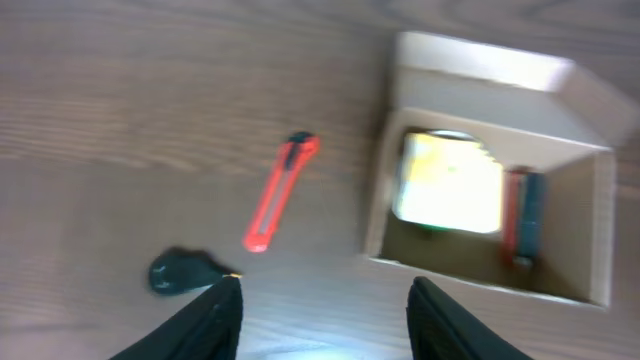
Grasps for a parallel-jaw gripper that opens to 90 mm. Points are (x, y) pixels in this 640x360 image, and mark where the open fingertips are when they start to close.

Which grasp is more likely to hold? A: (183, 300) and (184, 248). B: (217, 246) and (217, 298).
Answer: A

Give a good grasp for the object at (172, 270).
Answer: [[179, 305], [187, 245]]

